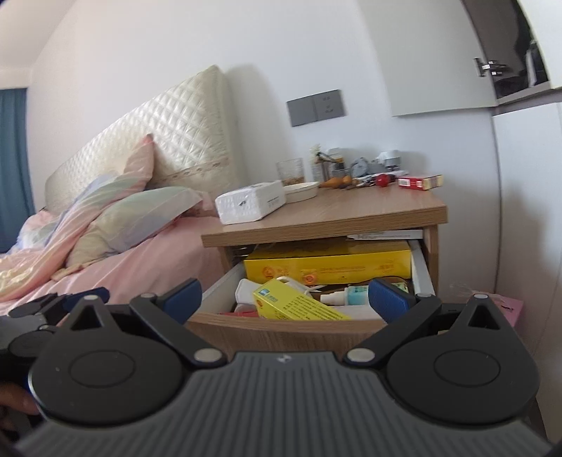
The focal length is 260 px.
Prompt: How far away from the viewer does point 70,252 sit?
A: 17.3 inches
B: 27.5 inches
C: 43.6 inches
D: 69.2 inches
Response: A

Prompt: the depth at the small yellow carton at pixel 299,304?
A: 6.3 inches
B: 11.5 inches
Response: B

Prompt: What is the distance between the camera and the blue-green label at pixel 358,296?
A: 13.6 inches
B: 27.6 inches
Response: A

Prompt: So how far away from us is the large yellow box at pixel 328,264 in this picture?
A: 15.6 inches
B: 8.4 inches
C: 54.3 inches
D: 29.1 inches
Response: A

Prompt: Is point 257,329 in excess of 3.2 inches from the lens?
A: Yes
B: No
Response: A

Prompt: Going by depth from the camera, is point 213,241 the nearer one relative to point 166,95?
A: Yes
B: No
Response: A

